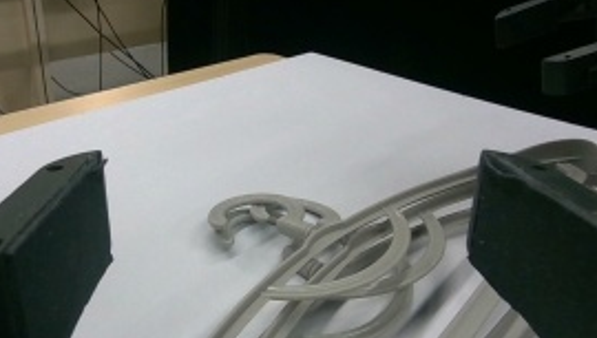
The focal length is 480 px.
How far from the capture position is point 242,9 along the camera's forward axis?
141.0 cm

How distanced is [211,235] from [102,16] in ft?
4.925

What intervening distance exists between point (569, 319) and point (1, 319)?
0.277 ft

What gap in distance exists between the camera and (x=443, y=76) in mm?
1082

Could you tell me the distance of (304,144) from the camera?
0.470 metres

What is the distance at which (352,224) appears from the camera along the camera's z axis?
0.303 m

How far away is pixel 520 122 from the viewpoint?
1.888 ft

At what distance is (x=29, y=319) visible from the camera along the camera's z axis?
66mm

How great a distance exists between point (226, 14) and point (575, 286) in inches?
56.36

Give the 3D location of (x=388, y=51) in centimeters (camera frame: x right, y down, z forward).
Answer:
(21.0, -28.1, 115.3)

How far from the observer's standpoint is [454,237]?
360mm

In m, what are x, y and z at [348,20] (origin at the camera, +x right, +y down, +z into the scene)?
(0.122, -0.372, 1.199)

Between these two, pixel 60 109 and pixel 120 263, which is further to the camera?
pixel 60 109

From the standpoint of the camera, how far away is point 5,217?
69 millimetres

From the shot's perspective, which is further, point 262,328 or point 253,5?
point 253,5

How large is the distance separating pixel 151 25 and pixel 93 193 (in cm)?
180.5

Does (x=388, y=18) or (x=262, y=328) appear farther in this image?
(x=388, y=18)
